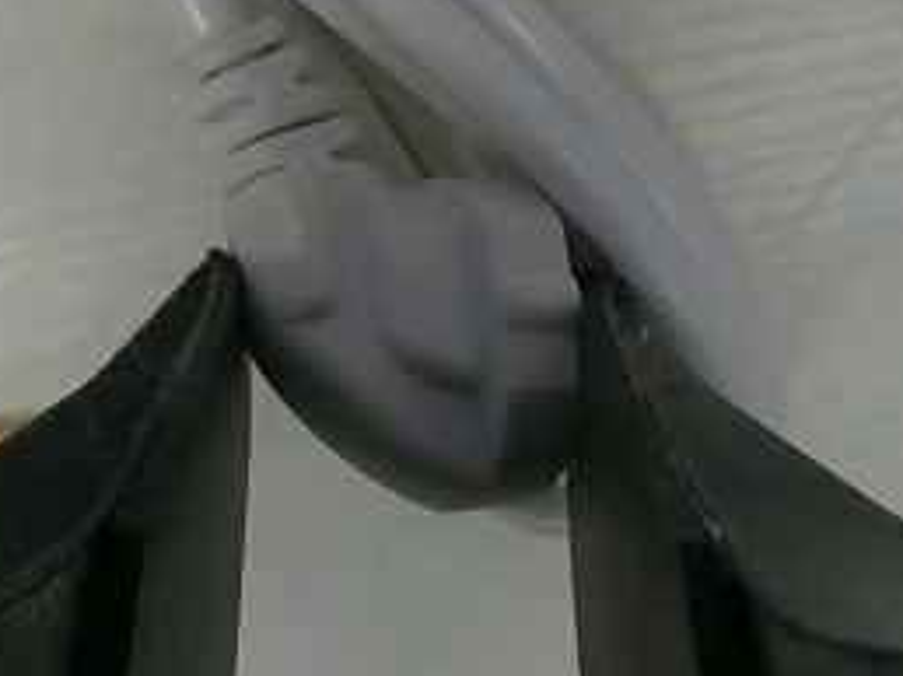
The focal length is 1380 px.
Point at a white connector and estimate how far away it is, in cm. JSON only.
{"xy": [407, 306], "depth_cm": 13.8}
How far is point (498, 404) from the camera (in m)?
0.136
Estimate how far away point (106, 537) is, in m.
0.080
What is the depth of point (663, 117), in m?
0.170
